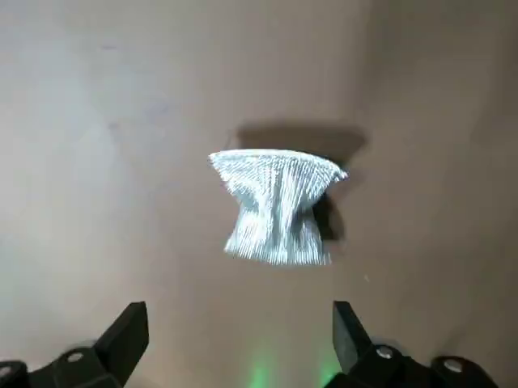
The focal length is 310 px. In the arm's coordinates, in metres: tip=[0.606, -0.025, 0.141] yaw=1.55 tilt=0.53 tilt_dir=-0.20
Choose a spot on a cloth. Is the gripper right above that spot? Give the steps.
Cloth: pixel (278, 206)
Where the gripper would land: (262, 184)
Error right in the picture ≈ 0.011 m
Error up in the picture ≈ -0.020 m
Picture right, in the arm's axes = (cos(yaw), sin(yaw)) = (cos(1.55), sin(1.55)) = (0.021, 1.000)
Picture up, in the arm's axes = (-sin(yaw), cos(yaw)) = (-1.000, 0.021)
Move = error right × picture right + error up × picture up = 0.011 × (0.021, 1.000) + (-0.020) × (-1.000, 0.021) = (0.020, 0.011) m
Target = tip + move = (0.606, -0.025) + (0.020, 0.011) = (0.626, -0.014) m
Length of the move = √(0.020² + 0.011²) = 0.023 m
Lined up (within 0.02 m)? 0.023 ≥ 0.02, so no
